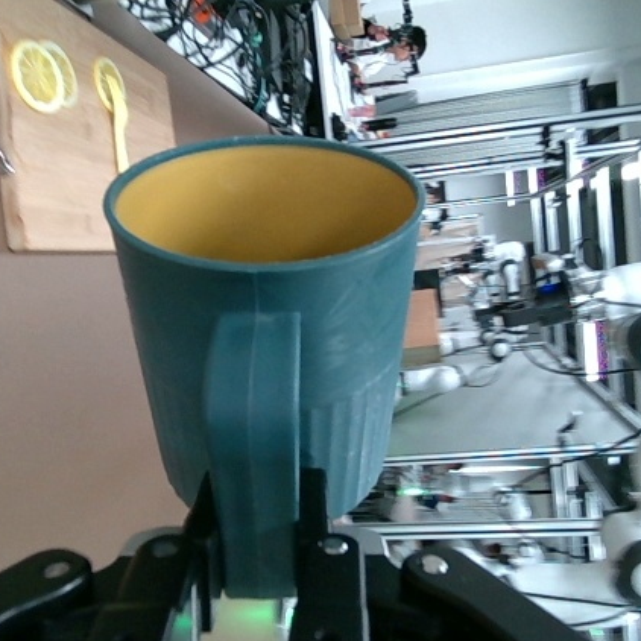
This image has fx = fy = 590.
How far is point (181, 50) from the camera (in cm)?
84.1
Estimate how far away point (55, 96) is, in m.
0.53
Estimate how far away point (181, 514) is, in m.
0.70
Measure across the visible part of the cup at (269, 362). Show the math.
Physical size: about 6.8 cm
Opposite edges: (148, 391), (403, 332)
Apparent size = sqrt((403 - 148)^2 + (391 - 332)^2) = 262 px
